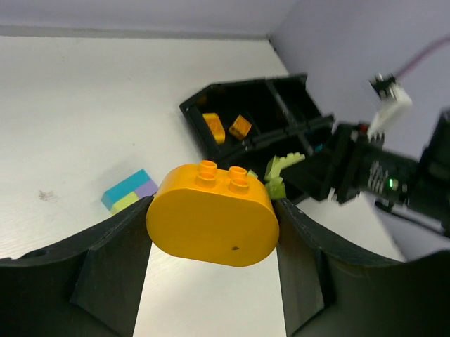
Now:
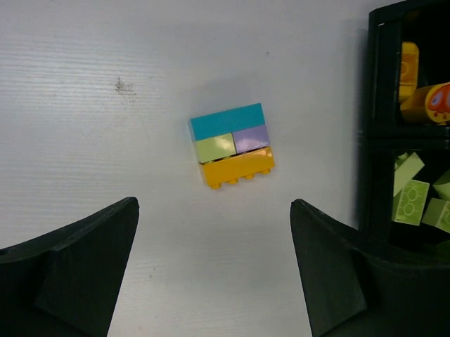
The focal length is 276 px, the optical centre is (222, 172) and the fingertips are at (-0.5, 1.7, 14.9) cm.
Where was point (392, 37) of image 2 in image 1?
[196, 113]
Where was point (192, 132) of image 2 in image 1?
[106, 202]
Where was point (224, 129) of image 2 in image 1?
[127, 190]
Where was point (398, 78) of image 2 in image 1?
[210, 130]
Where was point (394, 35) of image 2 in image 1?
[197, 112]
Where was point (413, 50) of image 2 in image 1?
[214, 116]
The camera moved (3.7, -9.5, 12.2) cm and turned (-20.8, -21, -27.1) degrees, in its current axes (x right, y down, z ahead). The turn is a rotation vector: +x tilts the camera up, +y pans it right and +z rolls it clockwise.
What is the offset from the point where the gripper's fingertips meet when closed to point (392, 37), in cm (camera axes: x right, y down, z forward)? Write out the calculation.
Same point in image 1: (196, 113)
Lens distortion: small, but the shift is too small to rely on once the turn is undone
Depth by eye ~ 24.7 cm
Right of the camera ~ 15.5 cm
Down from the camera ~ -12.3 cm
Offset = (right, down, depth) - fingertips = (15.5, -12.3, 24.7) - (-0.5, 1.7, 14.9) = (16.0, -14.0, 9.8) cm
Would the fingertips close on that exact spot? no
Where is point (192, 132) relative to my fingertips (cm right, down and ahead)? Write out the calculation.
Same point in image 1: (106, 202)
Lens distortion: small
Without the rotation = (106, 202) rotated by (20.8, 21, 27.1) degrees = (230, 72)
Shift in y = 72 - 132 = -60 px
Pixels from centre = 72 - 172 = -100 px
Depth = (focal length * move down - pixels from centre * move ahead) / shift = (276 * (-9.5) - (-100) * 12.2) / (-60) = (-2622 - (-1220)) / (-60) = -1402 / (-60) = 23.4 cm
Right of the camera = (x - centre x) * depth / focal length = (192 - 222) * 23.4 / 276 = -2.5 cm
Down from the camera = (y - centre y) * depth / focal length = (132 - 172) * 23.4 / 276 = -3.4 cm
Offset = (right, down, depth) - fingertips = (-2.5, -3.4, 23.4) - (-0.5, 1.7, 14.9) = (-2.0, -5.1, 8.5) cm
Would the fingertips close on that exact spot? no
